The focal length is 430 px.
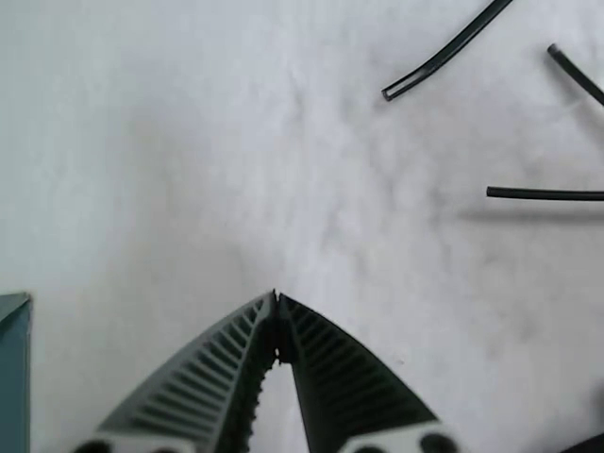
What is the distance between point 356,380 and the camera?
94 millimetres

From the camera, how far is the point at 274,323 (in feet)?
0.39

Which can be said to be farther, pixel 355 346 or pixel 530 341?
pixel 530 341

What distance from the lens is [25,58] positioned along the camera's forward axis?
0.726ft

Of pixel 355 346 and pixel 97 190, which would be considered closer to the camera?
pixel 355 346

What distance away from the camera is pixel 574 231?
0.15 meters

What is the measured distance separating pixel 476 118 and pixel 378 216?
0.05 meters

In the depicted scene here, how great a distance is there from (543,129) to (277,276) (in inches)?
4.45

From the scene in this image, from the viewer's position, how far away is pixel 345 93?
0.18 metres

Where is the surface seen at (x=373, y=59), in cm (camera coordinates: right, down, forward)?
(2.9, -6.9, 17.5)

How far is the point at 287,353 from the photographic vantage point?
0.12 meters

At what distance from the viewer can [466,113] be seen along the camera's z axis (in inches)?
6.41

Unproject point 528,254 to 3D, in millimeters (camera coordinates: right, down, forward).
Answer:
(80, 9, 150)

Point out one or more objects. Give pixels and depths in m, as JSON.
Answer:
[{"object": "desk", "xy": [189, 142], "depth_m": 0.190}]

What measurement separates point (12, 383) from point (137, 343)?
0.06 m

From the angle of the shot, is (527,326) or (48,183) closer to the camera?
(527,326)

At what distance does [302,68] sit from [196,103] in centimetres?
5.0

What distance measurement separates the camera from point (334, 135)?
0.17 m
